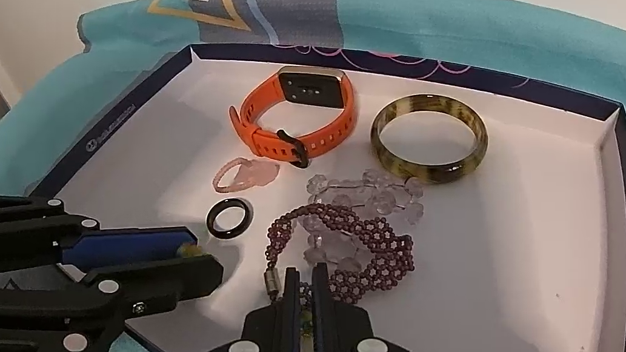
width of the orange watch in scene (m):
0.067
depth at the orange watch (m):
0.218
